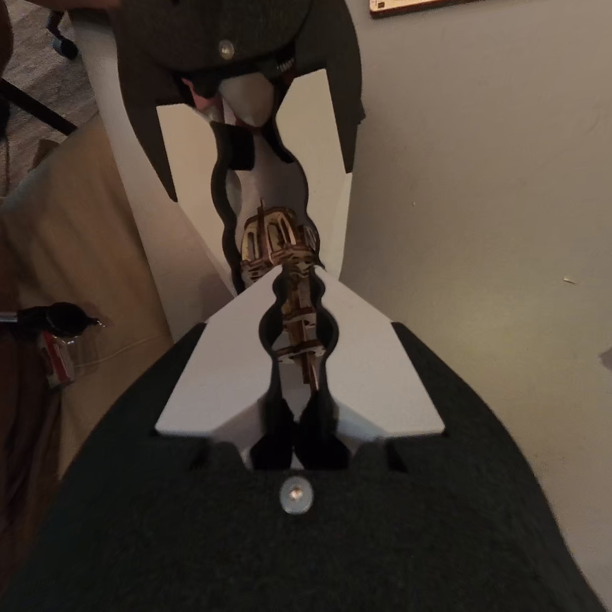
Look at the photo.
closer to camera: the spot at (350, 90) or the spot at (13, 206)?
The spot at (350, 90), by the look of it.
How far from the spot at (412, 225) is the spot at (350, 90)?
Close to 10.2 centimetres.
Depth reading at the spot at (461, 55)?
The spot at (461, 55) sits about 19.0 centimetres away.
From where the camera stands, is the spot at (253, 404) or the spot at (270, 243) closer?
The spot at (253, 404) is nearer.
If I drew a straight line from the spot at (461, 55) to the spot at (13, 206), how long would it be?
Estimated: 45.1 centimetres.
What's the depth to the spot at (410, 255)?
19.4 centimetres or so.
